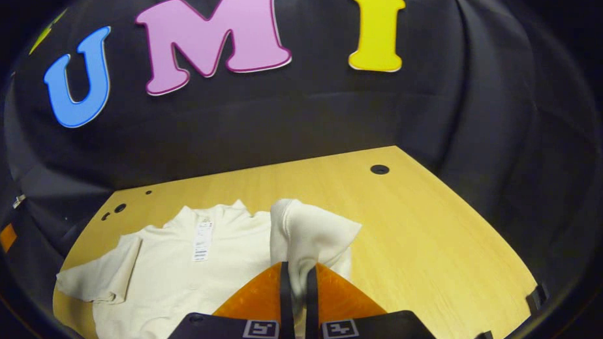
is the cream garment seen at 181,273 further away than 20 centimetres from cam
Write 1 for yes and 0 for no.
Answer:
1
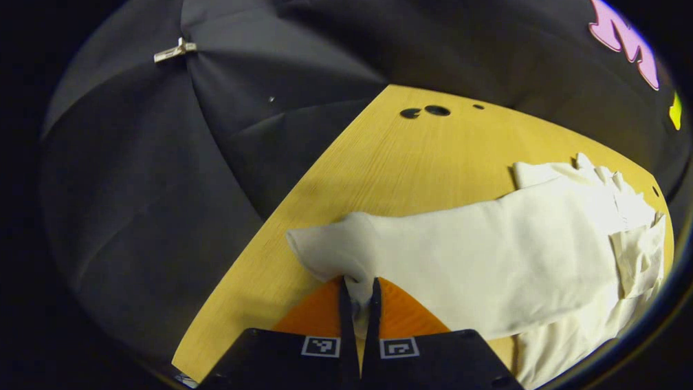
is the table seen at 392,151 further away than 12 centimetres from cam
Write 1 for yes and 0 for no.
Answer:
1
